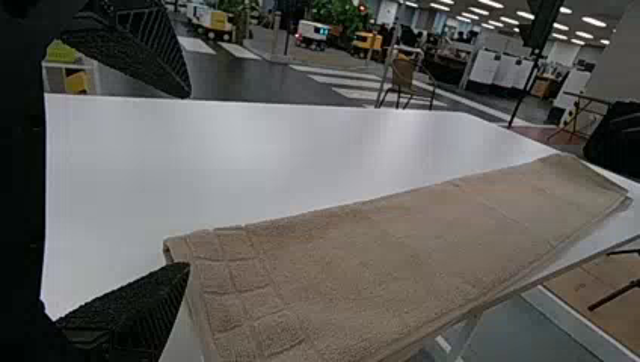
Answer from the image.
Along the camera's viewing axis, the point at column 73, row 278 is 23.0 cm out.
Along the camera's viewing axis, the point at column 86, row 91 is 195.5 cm out.
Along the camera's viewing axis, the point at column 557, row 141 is 476.2 cm out.
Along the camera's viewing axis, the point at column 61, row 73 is 173.8 cm out.
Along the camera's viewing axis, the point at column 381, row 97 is 436.6 cm out.
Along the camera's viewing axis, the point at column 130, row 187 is 34.4 cm out.
